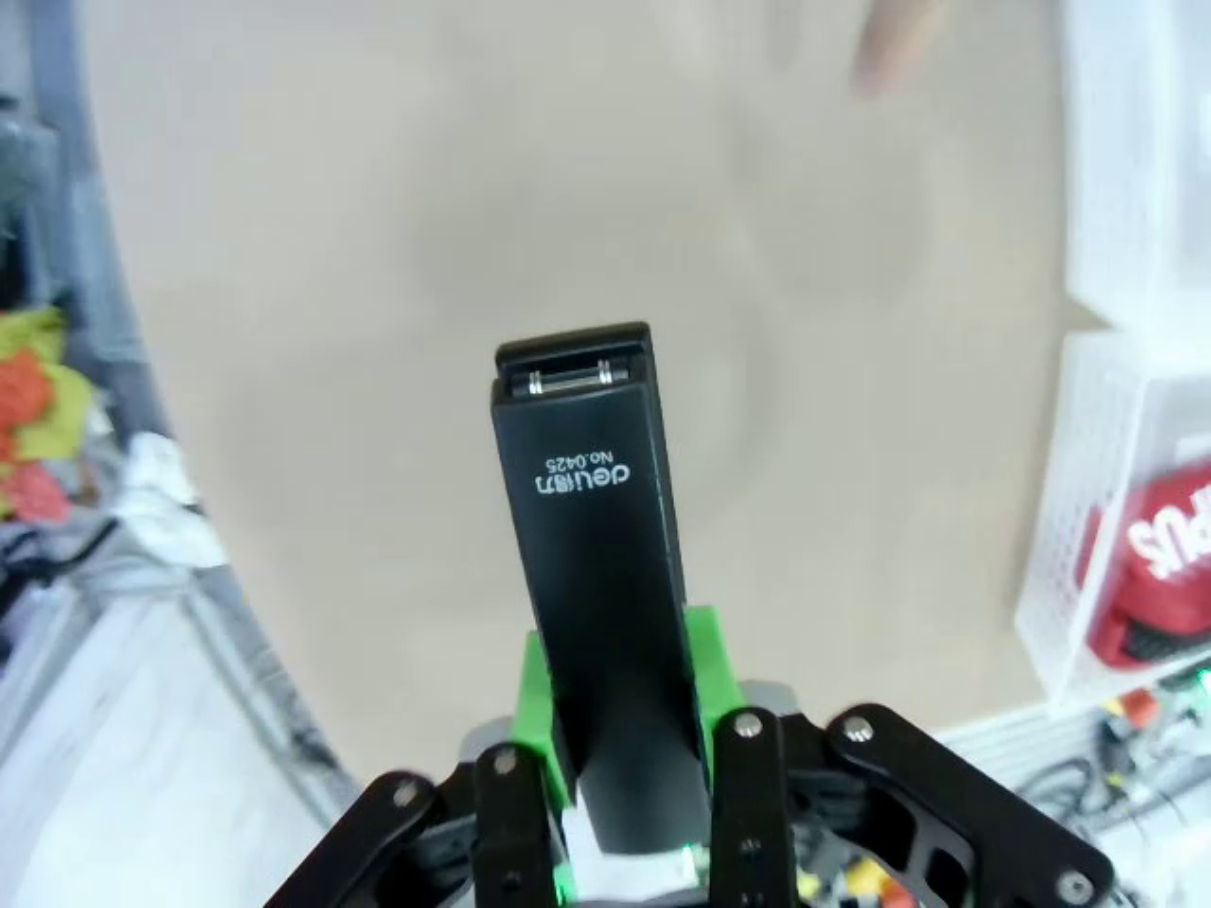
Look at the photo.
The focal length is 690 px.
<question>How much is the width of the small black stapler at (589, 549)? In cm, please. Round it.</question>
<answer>Somewhere near 3 cm.</answer>
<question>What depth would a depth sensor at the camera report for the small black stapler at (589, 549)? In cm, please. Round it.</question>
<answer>Roughly 12 cm.</answer>
